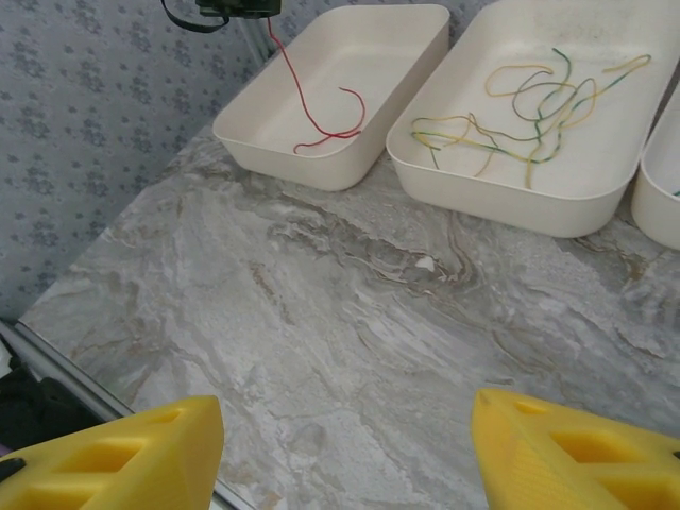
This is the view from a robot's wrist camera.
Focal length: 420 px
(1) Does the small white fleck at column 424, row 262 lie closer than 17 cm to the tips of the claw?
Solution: no
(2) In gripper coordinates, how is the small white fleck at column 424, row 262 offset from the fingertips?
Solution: right: 9.3 cm; down: 13.4 cm; forward: 34.8 cm
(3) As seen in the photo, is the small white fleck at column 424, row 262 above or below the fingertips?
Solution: above
